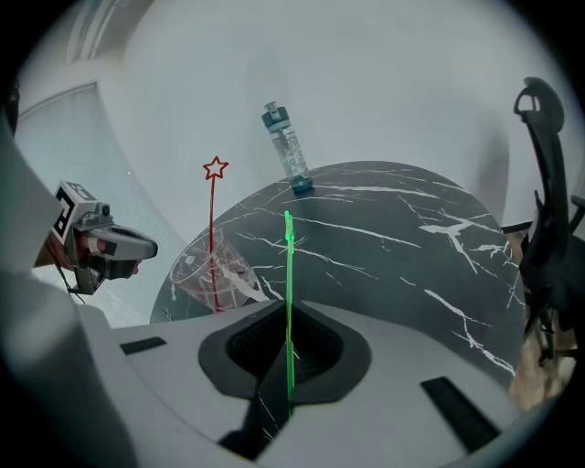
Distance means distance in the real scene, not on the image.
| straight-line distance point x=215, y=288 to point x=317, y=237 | 6.6 inches. |
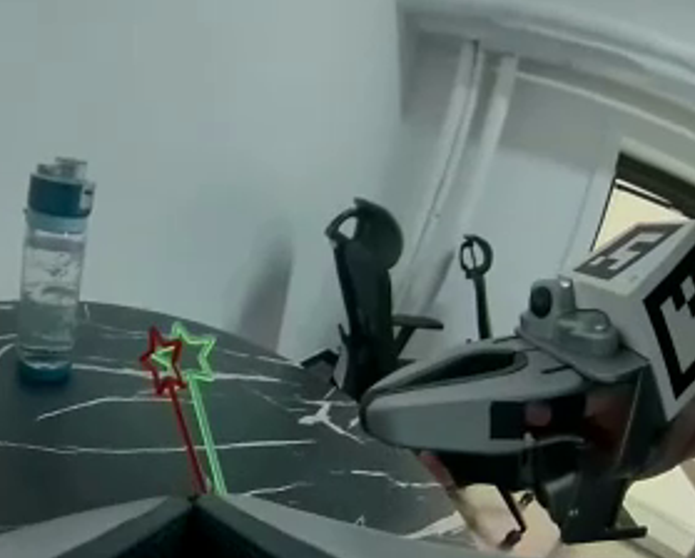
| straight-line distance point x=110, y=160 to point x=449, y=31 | 71.6 inches. |
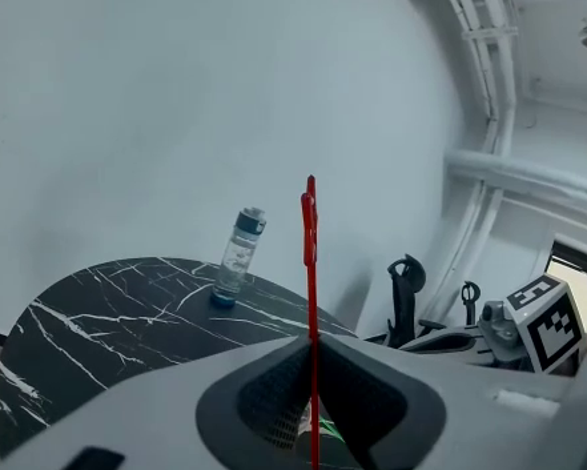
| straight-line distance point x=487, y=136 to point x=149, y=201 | 104.5 inches. |
